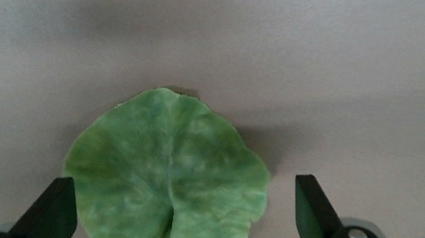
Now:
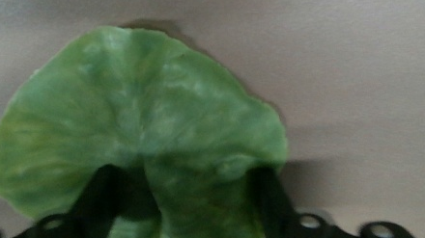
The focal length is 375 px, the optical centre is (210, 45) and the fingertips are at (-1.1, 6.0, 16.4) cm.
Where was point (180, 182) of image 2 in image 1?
[192, 197]
